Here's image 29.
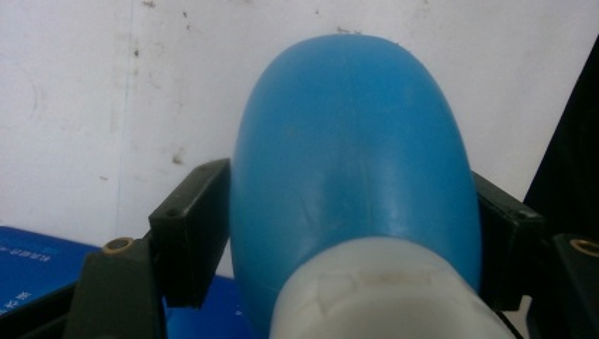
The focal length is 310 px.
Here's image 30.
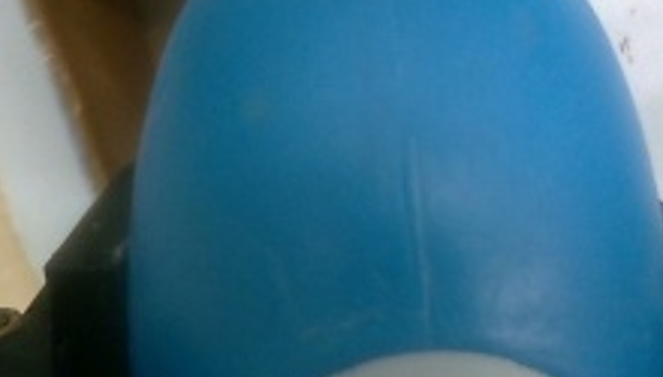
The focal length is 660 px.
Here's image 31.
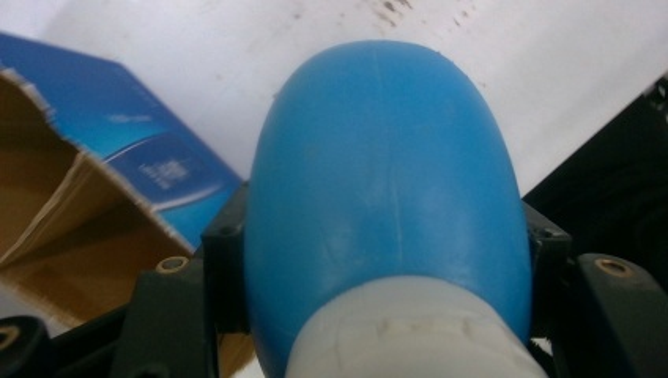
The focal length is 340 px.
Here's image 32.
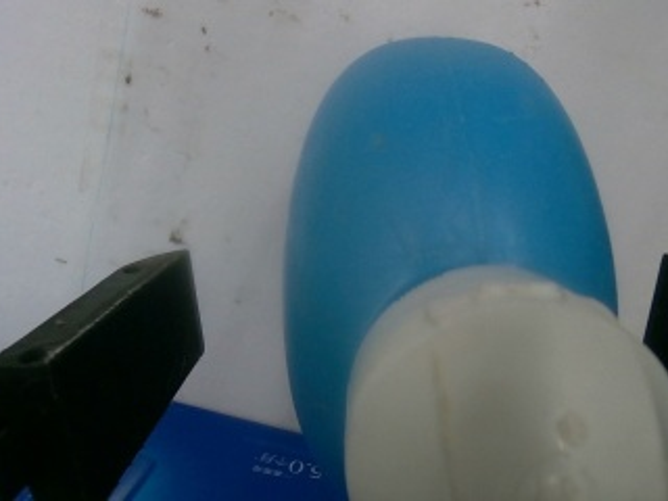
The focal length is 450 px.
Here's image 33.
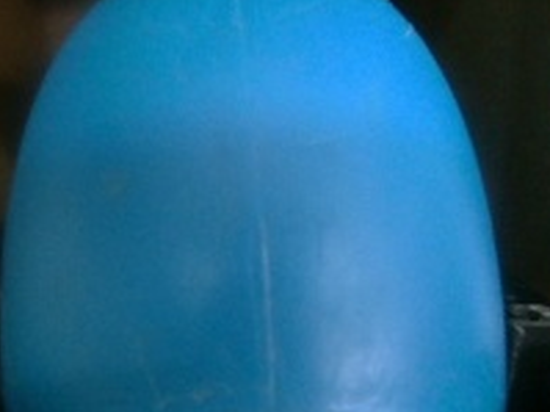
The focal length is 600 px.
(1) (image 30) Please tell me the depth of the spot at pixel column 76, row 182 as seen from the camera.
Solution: 17.3 inches
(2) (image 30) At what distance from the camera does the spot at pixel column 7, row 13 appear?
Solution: 16.0 inches
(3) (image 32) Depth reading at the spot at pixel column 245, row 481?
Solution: 7.9 inches
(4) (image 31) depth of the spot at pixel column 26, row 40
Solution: 8.7 inches
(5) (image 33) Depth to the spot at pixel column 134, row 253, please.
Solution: 2.6 inches
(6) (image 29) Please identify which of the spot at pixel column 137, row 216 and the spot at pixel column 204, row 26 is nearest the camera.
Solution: the spot at pixel column 204, row 26
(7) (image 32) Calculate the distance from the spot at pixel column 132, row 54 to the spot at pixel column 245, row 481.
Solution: 7.8 inches
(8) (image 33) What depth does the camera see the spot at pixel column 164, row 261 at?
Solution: 2.6 inches
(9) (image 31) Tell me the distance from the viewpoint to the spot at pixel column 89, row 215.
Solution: 10.4 inches
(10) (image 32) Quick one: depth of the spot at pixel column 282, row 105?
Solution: 8.5 inches
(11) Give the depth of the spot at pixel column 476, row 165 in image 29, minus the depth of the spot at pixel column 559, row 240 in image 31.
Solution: 5.7 inches
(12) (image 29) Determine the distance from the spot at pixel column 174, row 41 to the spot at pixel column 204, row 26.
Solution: 0.9 inches
